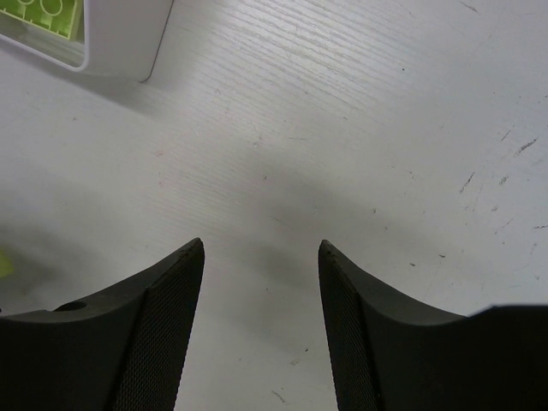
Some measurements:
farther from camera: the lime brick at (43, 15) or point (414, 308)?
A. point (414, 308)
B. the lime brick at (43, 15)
B. the lime brick at (43, 15)
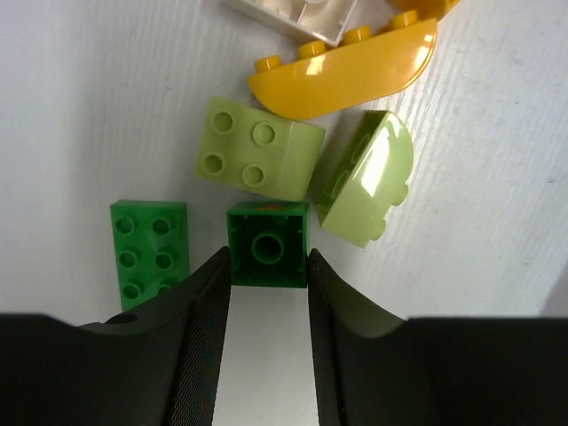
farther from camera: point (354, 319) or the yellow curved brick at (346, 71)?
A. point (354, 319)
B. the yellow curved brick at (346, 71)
B. the yellow curved brick at (346, 71)
